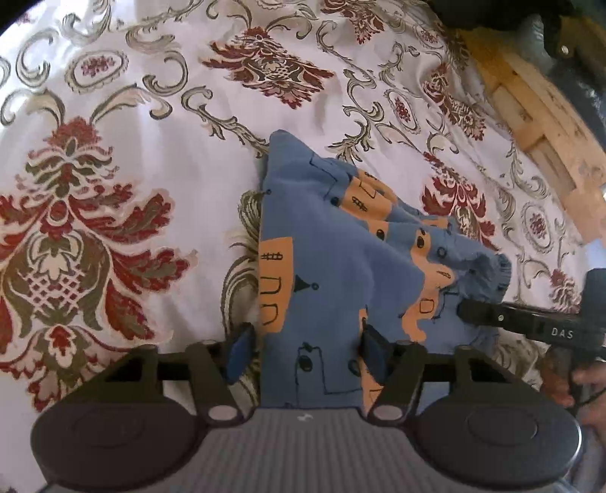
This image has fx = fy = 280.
Query: Locate the blue pants with one point.
Result: (333, 257)
Query: Where along the depth axis is the white bedspread at pixel (113, 190), counting from the camera? [millimetres]
Result: Its depth is about 139 mm.
